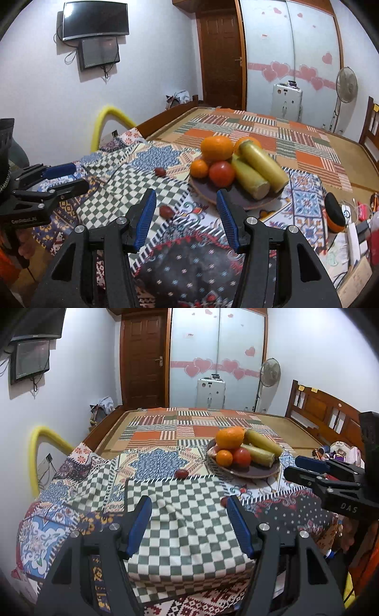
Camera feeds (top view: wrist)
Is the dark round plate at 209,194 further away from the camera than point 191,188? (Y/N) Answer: N
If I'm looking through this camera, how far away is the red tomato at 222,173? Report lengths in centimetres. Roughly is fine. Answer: 24 centimetres from the camera.
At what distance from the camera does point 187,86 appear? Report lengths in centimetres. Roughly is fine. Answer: 239 centimetres, roughly.
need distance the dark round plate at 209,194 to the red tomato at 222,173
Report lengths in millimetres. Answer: That's roughly 42 millimetres.
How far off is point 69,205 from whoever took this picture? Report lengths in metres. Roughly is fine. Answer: Looks like 0.25 metres.
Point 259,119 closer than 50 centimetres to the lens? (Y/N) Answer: N
